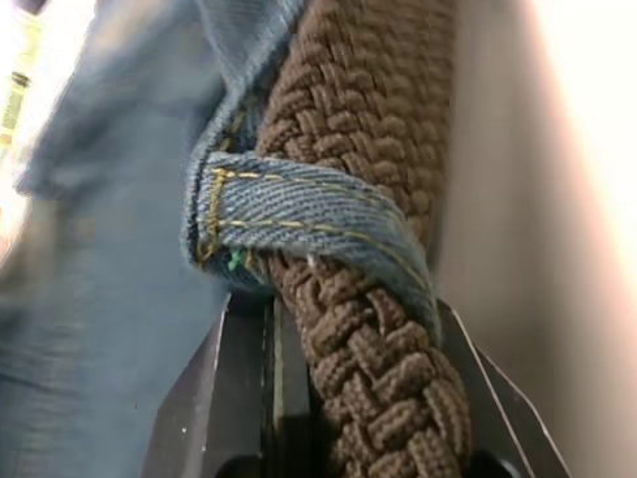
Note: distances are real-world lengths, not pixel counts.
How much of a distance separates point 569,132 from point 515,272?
32 millimetres

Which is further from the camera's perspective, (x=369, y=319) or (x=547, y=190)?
(x=547, y=190)

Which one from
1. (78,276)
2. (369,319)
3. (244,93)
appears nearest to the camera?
(369,319)

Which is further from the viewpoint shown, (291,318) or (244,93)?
(244,93)

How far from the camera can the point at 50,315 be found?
26.2 centimetres

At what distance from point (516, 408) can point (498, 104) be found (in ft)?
0.30

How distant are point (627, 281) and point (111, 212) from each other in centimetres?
23.5

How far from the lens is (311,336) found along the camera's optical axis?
6.1 cm

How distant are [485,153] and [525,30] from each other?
3.3 cm

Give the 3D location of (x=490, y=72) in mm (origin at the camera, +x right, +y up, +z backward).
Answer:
(45, 43, -137)

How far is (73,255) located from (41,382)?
0.07 m

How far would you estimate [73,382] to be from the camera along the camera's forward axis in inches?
9.03

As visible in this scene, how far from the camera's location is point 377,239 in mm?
64

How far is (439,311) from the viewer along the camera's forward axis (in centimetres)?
7.3

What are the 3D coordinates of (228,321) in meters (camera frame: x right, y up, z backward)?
(-0.012, -0.011, -0.067)

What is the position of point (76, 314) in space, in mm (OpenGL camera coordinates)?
(-121, -38, -250)

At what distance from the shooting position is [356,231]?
6.5 cm

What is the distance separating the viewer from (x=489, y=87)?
135 mm

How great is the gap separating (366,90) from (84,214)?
0.790 feet

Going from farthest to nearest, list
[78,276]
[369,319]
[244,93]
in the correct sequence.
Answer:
[78,276] → [244,93] → [369,319]

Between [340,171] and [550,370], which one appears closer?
[340,171]

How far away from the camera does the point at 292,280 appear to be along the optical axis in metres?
0.07

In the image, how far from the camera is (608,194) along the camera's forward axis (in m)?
0.10
